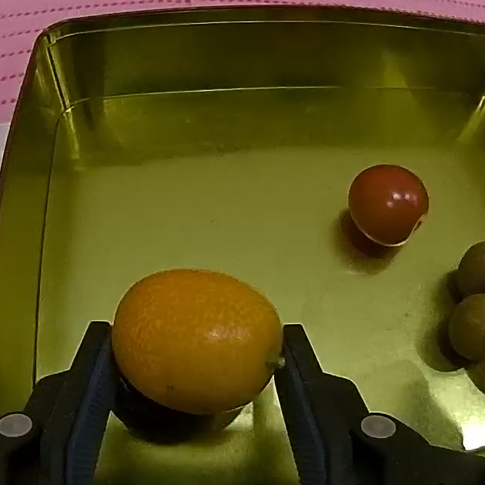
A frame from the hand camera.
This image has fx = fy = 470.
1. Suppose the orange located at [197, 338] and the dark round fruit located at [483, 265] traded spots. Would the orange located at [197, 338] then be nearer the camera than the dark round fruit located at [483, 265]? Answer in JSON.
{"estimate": "no"}
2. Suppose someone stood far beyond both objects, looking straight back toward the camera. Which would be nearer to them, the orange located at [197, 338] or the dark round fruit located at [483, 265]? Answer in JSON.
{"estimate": "the dark round fruit"}
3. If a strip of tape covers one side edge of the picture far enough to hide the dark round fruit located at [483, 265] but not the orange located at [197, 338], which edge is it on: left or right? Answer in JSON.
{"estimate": "right"}
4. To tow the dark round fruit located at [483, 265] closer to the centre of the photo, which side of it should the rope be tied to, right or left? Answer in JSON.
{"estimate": "left"}
